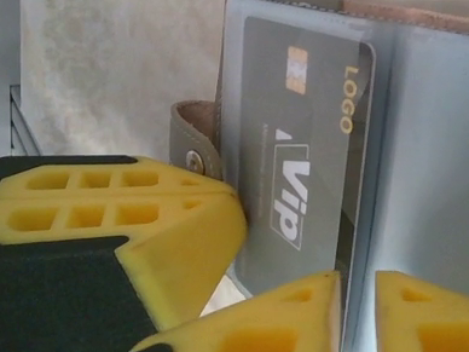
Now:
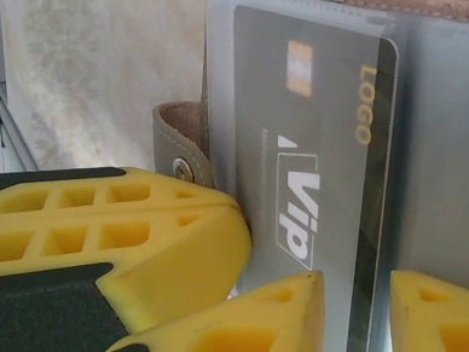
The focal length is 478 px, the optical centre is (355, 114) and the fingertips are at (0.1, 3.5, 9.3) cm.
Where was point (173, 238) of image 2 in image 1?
[179, 219]
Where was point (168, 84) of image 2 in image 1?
[182, 85]
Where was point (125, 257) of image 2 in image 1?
[138, 232]
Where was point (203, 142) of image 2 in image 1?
[215, 137]
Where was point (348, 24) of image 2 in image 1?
[334, 31]
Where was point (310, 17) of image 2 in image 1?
[304, 25]
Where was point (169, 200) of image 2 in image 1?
[175, 186]
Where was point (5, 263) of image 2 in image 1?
[35, 232]
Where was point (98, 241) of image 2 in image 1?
[114, 218]
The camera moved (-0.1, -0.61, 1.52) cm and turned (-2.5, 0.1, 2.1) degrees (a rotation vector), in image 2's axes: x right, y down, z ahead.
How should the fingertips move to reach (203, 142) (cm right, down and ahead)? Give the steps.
Same point in image 1: (215, 137)
Lens distortion: small
Without the rotation = (215, 137) rotated by (2.5, -0.1, -2.1) degrees = (215, 121)
Parallax in y = 121 - 142 = -21 px
Pixels from centre = 121 - 114 = 7 px
Depth = (focal length * move down - pixels from centre * move ahead) / parallax = (478 * (-0.61) - 7 * 1.52) / (-21) = (-291.58 - 10.64) / (-21) = -302.22 / (-21) = 14.4 cm
Right of the camera = (x - centre x) * depth / focal length = (203 - 355) * 14.4 / 478 = -4.6 cm
Down from the camera = (y - centre y) * depth / focal length = (142 - 114) * 14.4 / 478 = 0.8 cm
From the fingertips = (right, down, depth) - fingertips = (-4.6, 0.8, 14.4) - (0.1, 3.5, 9.3) = (-4.7, -2.7, 5.1) cm
Would the fingertips close on that exact spot? no
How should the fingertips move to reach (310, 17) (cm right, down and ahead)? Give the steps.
Same point in image 1: (304, 25)
Lens distortion: small
Without the rotation = (304, 25) rotated by (2.5, -0.1, -2.1) degrees = (299, 5)
Parallax in y = 5 - 17 = -12 px
Pixels from centre = 5 - 114 = -109 px
Depth = (focal length * move down - pixels from centre * move ahead) / parallax = (478 * (-0.61) - (-109) * 1.52) / (-12) = (-291.58 - (-165.68)) / (-12) = -125.9 / (-12) = 10.5 cm
Right of the camera = (x - centre x) * depth / focal length = (310 - 355) * 10.5 / 478 = -1.0 cm
Down from the camera = (y - centre y) * depth / focal length = (17 - 114) * 10.5 / 478 = -2.1 cm
From the fingertips = (right, down, depth) - fingertips = (-1.0, -2.1, 10.5) - (0.1, 3.5, 9.3) = (-1.1, -5.6, 1.2) cm
Would the fingertips close on that exact spot? no
